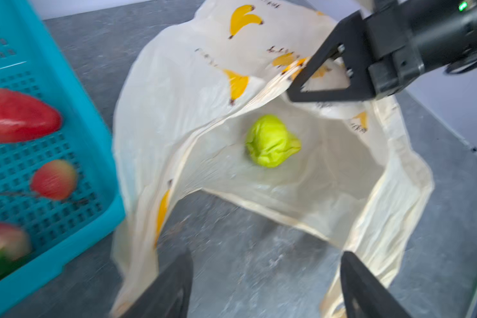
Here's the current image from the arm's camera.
In a sideways sweep starting at the far left edge of the camera view, does the gripper line up with the red-yellow fruit at [55, 179] after or before its current spot?
before
If the robot shifts sideways to the camera's right, does it go toward or away from the red-yellow fruit at [55, 179]?
away from
If the robot exchanged the positions of the large red strawberry at [3, 116] and the yellow-green pear-shaped plastic fruit at [272, 144], would the large red strawberry at [3, 116] appear on the right or left of the yellow-green pear-shaped plastic fruit at [272, 144]?
right
